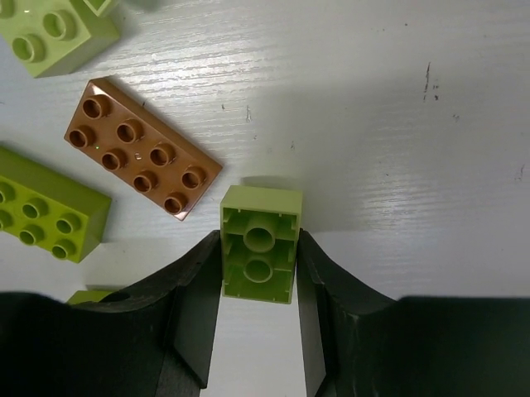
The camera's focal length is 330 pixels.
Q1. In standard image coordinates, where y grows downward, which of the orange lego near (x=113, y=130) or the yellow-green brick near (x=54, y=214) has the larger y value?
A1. The yellow-green brick

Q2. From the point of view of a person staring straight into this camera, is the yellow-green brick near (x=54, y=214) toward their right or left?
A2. Right

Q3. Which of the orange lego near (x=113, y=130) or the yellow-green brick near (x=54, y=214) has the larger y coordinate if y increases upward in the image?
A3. The orange lego

